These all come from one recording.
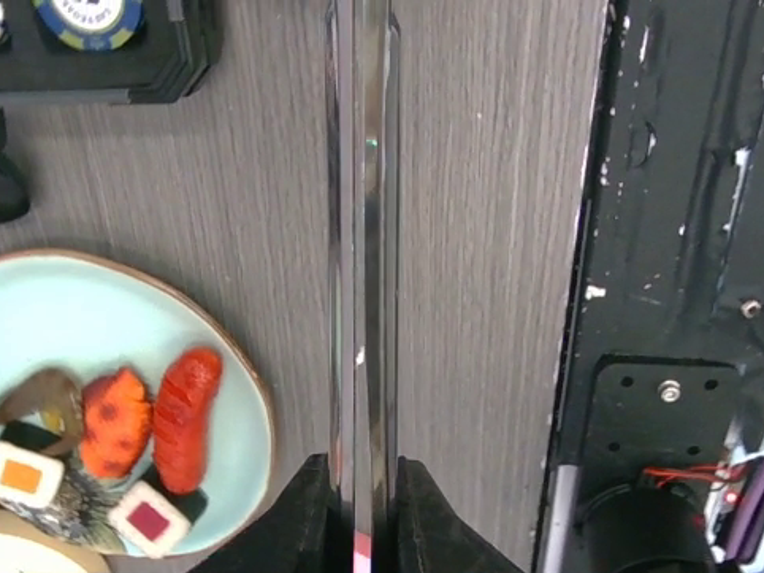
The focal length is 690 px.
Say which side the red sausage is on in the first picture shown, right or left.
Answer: Left
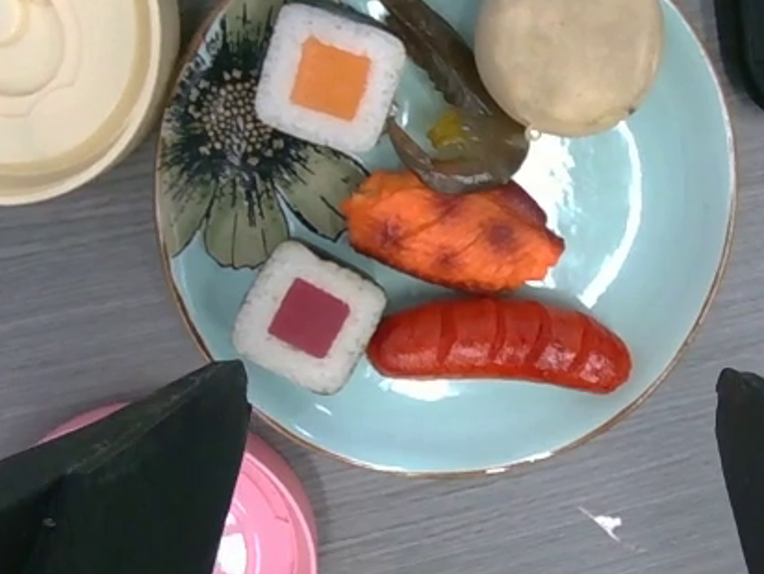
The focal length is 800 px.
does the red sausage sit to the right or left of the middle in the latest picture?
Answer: Right
